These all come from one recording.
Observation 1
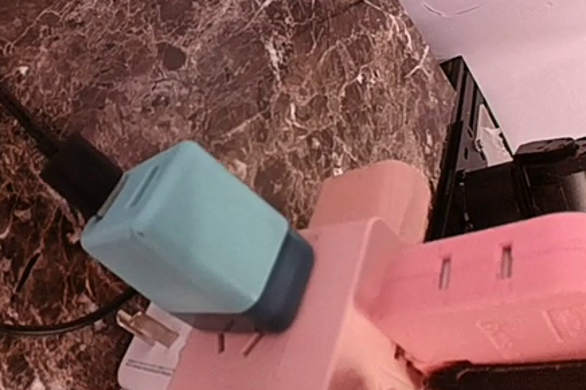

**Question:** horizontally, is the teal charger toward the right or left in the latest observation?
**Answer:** left

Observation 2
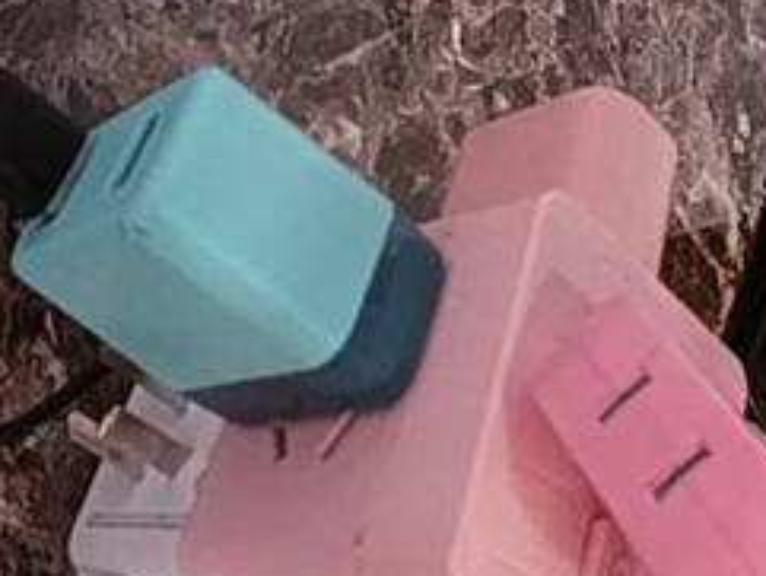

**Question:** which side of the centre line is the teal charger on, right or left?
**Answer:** left

